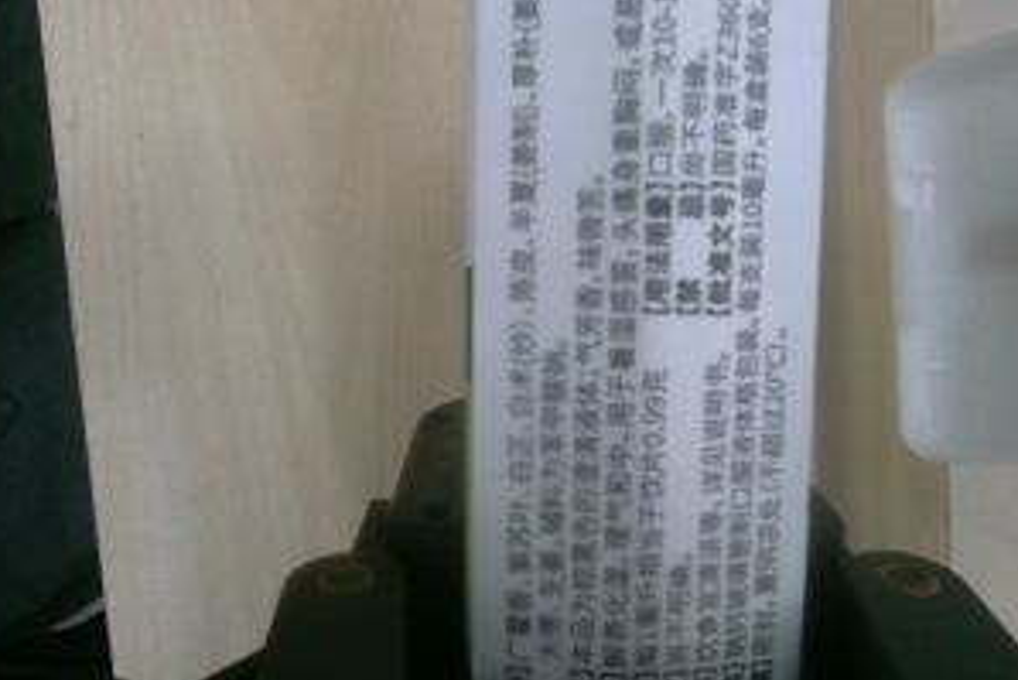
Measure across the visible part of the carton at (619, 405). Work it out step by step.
Real size ≈ 3.1 cm
Endpoints: (471, 404), (812, 408)
Size in pixels = √((812 − 471)² + (408 − 404)²) = 341 px
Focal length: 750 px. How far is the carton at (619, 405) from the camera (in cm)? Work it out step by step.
Distance = focal length × real size ÷ size in pixels = 750 × 3.1 ÷ 341 = 6.8 cm
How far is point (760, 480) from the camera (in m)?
0.068
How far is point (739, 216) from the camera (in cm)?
6.5
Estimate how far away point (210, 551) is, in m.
0.189
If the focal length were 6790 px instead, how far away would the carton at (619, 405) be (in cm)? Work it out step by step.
Distance = focal length × real size ÷ size in pixels = 6790 × 3.1 ÷ 341 = 61.7 cm
